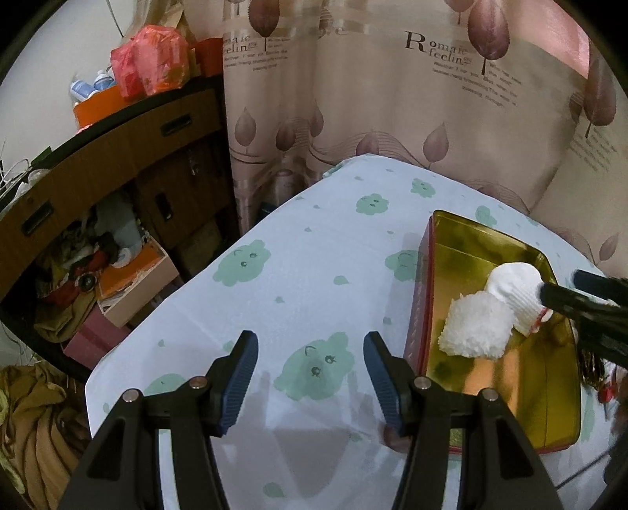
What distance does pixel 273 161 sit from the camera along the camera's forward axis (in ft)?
1.972

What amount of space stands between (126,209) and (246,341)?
820mm

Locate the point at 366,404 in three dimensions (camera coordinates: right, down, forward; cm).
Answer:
(4.0, 9.5, 14.9)

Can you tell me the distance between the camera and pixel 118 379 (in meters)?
0.147

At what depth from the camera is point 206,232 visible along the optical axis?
0.841 meters

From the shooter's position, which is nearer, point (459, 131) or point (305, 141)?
point (459, 131)

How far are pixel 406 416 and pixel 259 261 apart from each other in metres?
0.205

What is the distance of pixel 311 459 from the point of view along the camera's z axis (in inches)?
4.81

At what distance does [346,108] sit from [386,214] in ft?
0.927

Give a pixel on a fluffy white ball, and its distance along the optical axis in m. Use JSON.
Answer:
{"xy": [475, 325], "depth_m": 0.144}

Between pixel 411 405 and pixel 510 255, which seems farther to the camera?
pixel 510 255

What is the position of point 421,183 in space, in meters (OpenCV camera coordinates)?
(0.201, -0.156, 0.383)

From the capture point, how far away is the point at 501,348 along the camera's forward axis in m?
0.132

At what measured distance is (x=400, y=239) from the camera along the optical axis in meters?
0.274

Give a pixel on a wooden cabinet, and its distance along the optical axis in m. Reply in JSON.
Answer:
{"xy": [117, 157], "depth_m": 0.370}

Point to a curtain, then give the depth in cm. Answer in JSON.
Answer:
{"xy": [393, 98], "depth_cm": 36.9}

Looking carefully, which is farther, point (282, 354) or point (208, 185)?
point (208, 185)

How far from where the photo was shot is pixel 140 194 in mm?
510

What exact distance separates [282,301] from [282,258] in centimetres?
5.2

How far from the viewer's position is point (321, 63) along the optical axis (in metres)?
0.342
